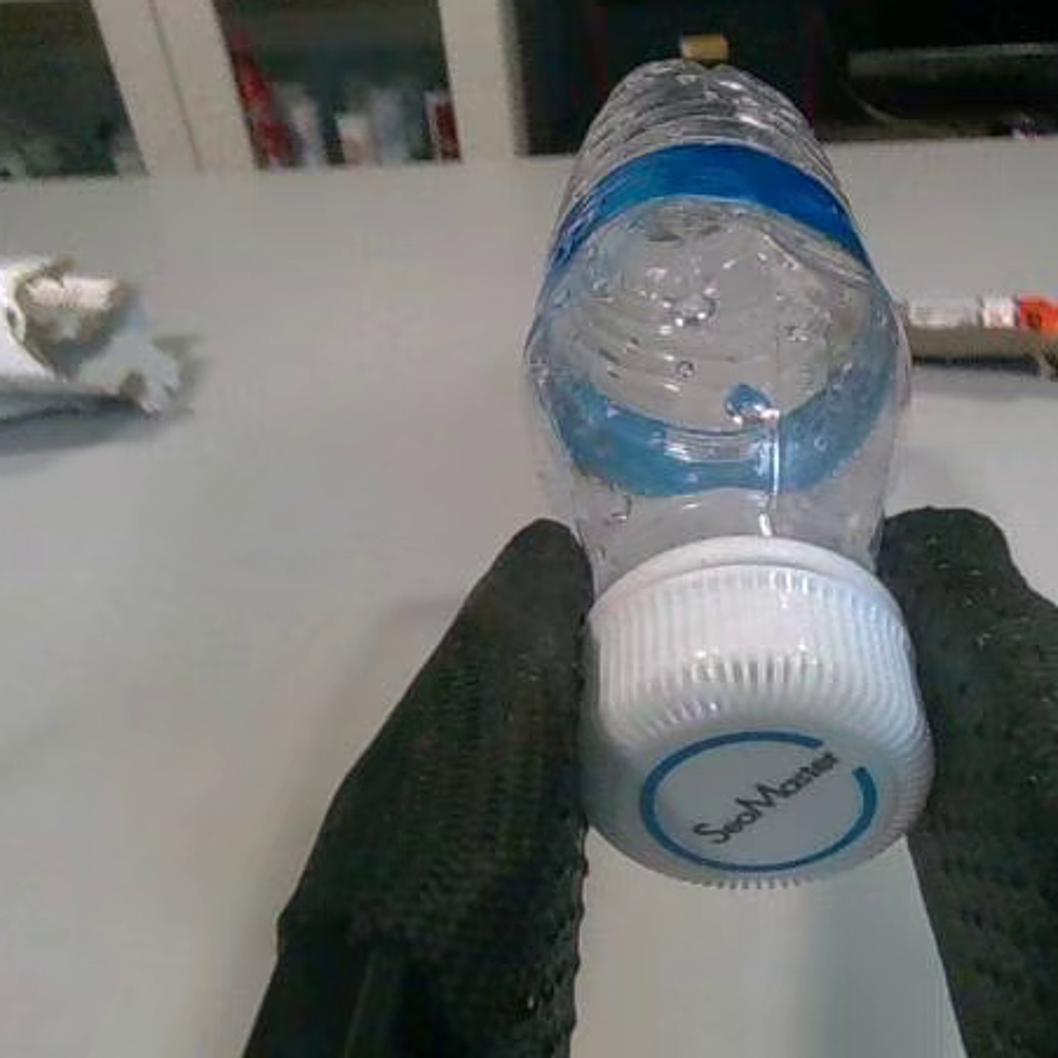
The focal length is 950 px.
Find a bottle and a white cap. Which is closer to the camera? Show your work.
Bottle: at (721, 364), depth ~ 10.6 cm
White cap: at (756, 742), depth ~ 7.2 cm
Comparison: 7.2 < 10.6
Closer: white cap
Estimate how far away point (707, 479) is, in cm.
9.6
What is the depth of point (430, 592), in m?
0.23
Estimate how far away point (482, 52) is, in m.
1.00
